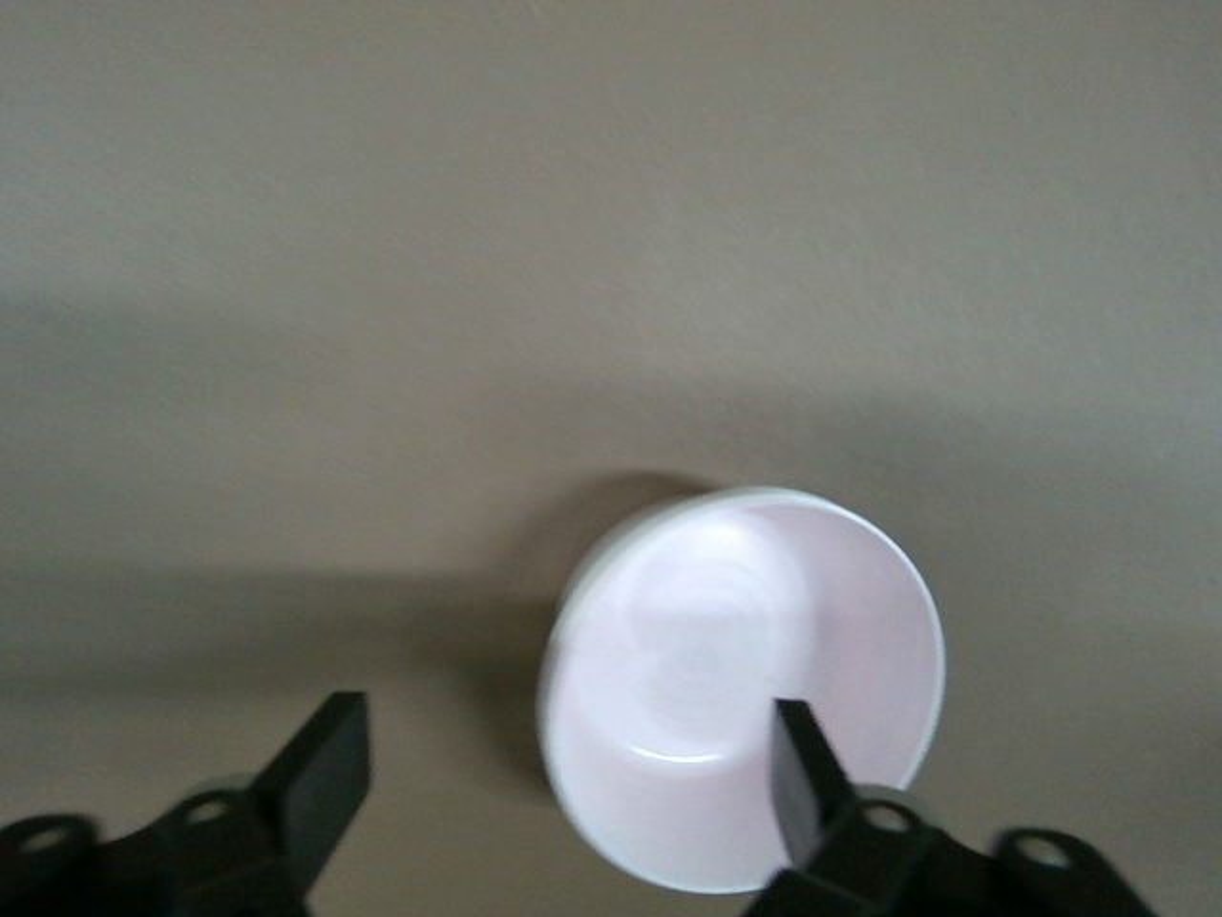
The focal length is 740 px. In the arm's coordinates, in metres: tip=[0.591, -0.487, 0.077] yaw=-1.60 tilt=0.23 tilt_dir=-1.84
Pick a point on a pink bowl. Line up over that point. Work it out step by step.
Pink bowl: pixel (736, 652)
Going straight down, the gripper lands at: (552, 693)
Offset right in the image: about 0.062 m
Offset up in the image: about -0.007 m (as if seen from straight overhead; perspective puts the point's pixel above the landing spot)
Image right, in the arm's axes = (cos(yaw), sin(yaw)) = (cos(-1.60), sin(-1.60)) = (-0.029, -1.000)
Image up, in the arm's axes = (-sin(yaw), cos(yaw)) = (1.000, -0.029)
Move = offset right * image right + offset up * image up = 0.062 * (-0.029, -1.000) + (-0.007) * (1.000, -0.029) = (-0.009, -0.062) m
Target = tip + move = (0.591, -0.487) + (-0.009, -0.062) = (0.582, -0.549) m
Distance to move = sqrt((-0.009)^2 + (-0.062)^2) = 0.063 m
Lined up already (within 0.02 m)? 0.063 >= 0.02, so no
